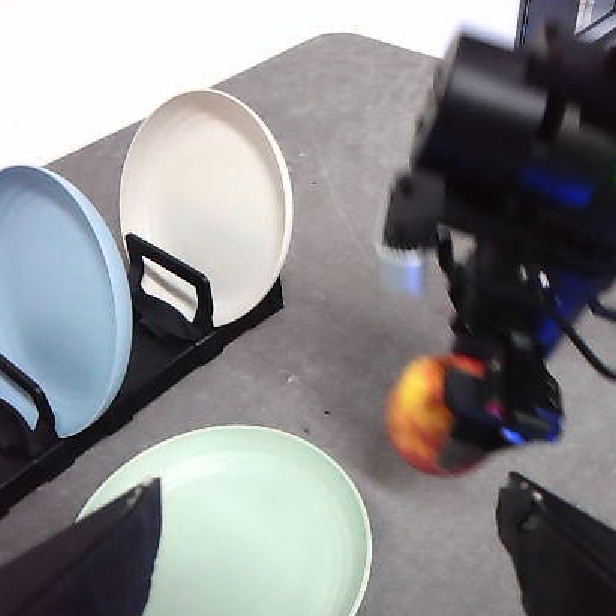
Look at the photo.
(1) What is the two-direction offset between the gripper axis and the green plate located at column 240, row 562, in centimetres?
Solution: Left 6.3 cm, then down 21.5 cm
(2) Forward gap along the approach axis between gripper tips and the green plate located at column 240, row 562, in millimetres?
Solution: 274 mm
